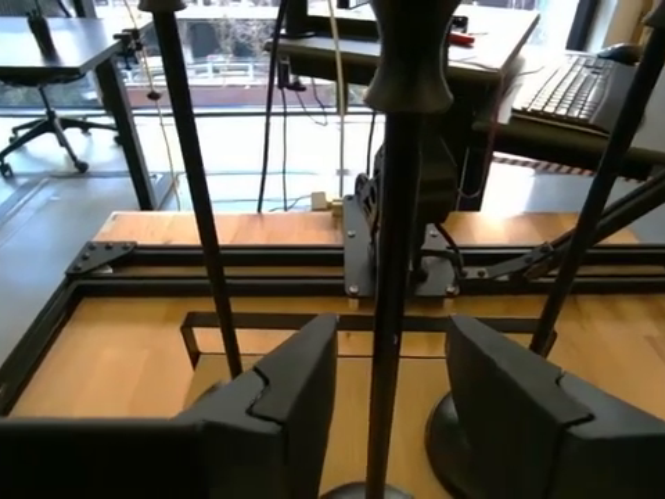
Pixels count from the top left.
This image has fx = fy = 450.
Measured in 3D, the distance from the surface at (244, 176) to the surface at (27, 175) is 4 feet.
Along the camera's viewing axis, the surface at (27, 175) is 8 feet out.
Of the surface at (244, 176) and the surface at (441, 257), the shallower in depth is the surface at (441, 257).
